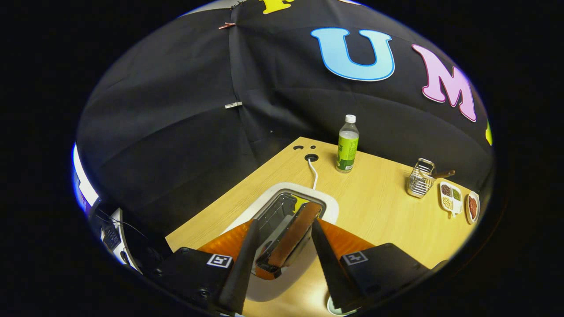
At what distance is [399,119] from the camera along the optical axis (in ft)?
1.316

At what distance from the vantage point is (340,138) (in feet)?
1.349

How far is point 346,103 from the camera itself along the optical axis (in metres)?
0.503

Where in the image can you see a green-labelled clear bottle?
[347, 143]

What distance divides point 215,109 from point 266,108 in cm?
27.2

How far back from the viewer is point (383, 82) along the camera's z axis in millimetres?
349

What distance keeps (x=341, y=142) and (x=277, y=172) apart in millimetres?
244

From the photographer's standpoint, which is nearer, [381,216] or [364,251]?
[364,251]

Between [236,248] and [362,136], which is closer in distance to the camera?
[236,248]

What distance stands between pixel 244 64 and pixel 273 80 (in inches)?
8.03

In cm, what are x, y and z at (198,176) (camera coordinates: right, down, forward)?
(-43.4, 6.7, 62.1)

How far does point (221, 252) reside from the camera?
7.5 cm

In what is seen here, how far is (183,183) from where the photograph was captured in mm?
561

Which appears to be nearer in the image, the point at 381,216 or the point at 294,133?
the point at 381,216

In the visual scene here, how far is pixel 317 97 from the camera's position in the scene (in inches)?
21.81

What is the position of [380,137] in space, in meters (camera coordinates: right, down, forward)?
(0.392, -0.131, 0.500)

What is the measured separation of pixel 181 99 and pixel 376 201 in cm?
83.6

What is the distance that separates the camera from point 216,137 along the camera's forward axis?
0.645 metres
